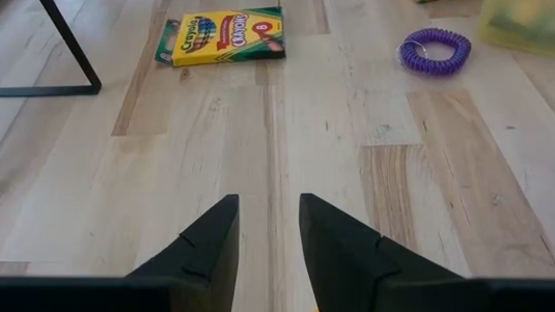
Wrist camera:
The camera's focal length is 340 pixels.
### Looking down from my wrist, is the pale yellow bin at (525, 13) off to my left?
No

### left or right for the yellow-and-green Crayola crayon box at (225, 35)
left

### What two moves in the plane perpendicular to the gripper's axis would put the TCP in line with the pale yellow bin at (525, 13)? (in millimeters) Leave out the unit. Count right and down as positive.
(188, -64)

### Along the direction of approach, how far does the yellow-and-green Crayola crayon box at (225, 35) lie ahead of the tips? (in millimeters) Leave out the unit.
219

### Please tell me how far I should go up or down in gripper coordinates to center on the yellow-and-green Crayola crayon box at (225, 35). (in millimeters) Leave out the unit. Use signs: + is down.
-47

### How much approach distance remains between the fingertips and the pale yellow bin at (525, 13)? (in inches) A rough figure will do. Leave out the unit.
6

